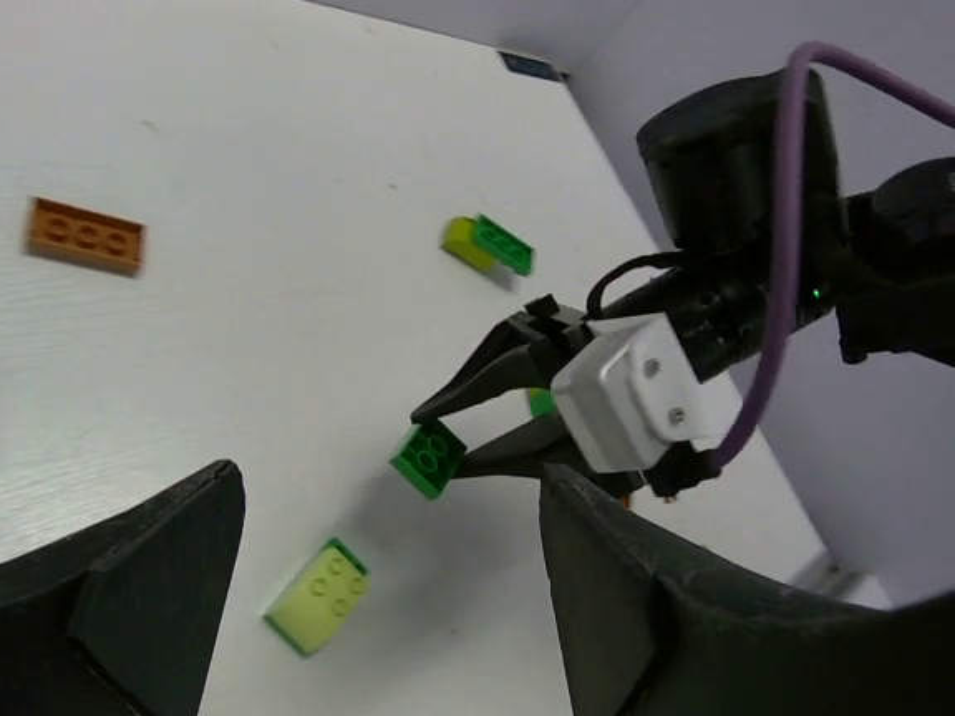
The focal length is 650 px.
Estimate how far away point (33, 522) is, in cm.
32.3
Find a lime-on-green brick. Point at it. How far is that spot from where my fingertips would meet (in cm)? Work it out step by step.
Where the fingertips would meet: pixel (388, 477), depth ≈ 14.9 cm
Lime-on-green brick: pixel (319, 600), depth ≈ 35.7 cm
Forward = object depth - fingertip depth = 35.7 - 14.9 = 20.8 cm
Right of the fingertips ≈ -4.6 cm
Down from the fingertips ≈ 9.1 cm
Distance = sqrt(forward^2 + right^2 + down^2) = sqrt(20.8^2 + (-4.6)^2 + 9.1^2) = 23.2 cm
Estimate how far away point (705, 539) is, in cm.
61.5
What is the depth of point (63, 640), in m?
0.075
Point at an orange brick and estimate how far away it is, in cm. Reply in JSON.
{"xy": [68, 232], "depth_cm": 38.4}
